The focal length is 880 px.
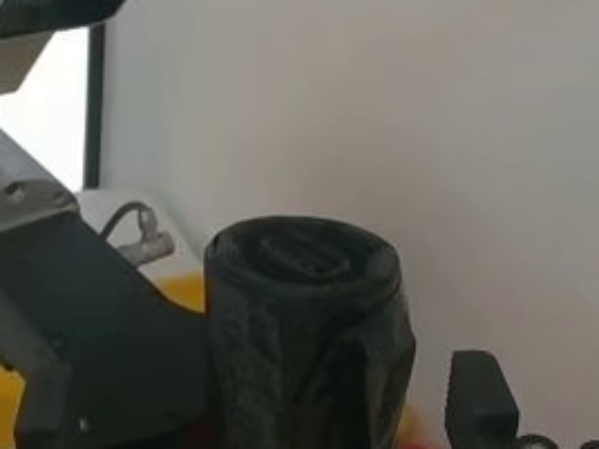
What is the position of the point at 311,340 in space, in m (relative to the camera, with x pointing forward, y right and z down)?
(0.179, 0.002, 0.023)

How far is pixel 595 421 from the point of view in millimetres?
389

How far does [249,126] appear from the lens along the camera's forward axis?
66.4 cm

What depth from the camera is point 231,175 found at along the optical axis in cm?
70.6

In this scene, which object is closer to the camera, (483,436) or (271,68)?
(483,436)

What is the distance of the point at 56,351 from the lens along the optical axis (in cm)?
23.4

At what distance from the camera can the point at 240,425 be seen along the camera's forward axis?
19.7 centimetres

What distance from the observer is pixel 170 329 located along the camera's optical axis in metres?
0.250

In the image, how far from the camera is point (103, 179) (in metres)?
1.048

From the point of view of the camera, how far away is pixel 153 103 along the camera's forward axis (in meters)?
0.855

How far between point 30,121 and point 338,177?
57.7 centimetres

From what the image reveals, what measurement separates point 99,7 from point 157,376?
0.332 feet

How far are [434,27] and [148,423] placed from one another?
0.302 metres

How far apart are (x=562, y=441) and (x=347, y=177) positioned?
8.20 inches

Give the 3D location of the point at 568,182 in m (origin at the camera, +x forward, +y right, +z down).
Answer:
(0.387, 0.115, -0.018)

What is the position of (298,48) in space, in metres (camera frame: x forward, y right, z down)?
(0.583, -0.002, -0.117)

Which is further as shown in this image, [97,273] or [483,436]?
[97,273]

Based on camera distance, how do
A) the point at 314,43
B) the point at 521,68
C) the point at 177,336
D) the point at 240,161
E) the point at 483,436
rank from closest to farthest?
1. the point at 483,436
2. the point at 177,336
3. the point at 521,68
4. the point at 314,43
5. the point at 240,161

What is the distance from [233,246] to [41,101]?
87.2 cm

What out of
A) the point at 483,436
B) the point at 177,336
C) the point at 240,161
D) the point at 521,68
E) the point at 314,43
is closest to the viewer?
the point at 483,436

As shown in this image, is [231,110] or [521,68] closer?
[521,68]

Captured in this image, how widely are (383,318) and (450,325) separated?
301mm

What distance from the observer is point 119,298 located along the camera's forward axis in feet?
0.847
